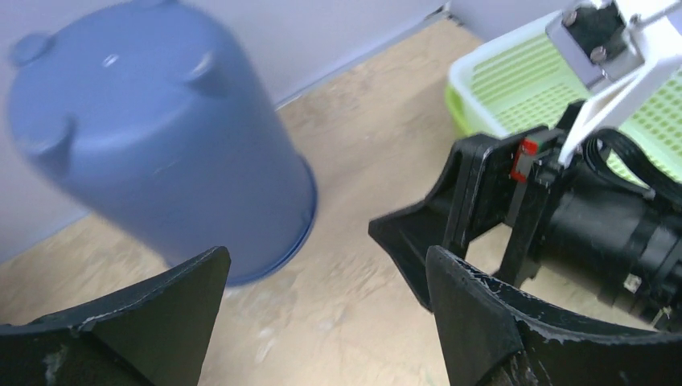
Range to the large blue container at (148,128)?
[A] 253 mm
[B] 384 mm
[A]
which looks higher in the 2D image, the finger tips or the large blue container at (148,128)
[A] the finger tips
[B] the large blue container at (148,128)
[B]
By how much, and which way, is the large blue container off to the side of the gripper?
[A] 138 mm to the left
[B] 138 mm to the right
[A]
